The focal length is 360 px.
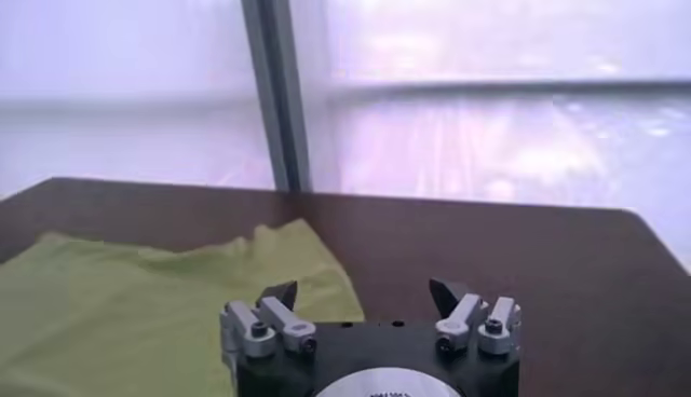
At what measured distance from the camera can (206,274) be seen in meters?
0.572

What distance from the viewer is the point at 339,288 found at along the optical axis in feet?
1.727

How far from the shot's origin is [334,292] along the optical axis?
520 mm
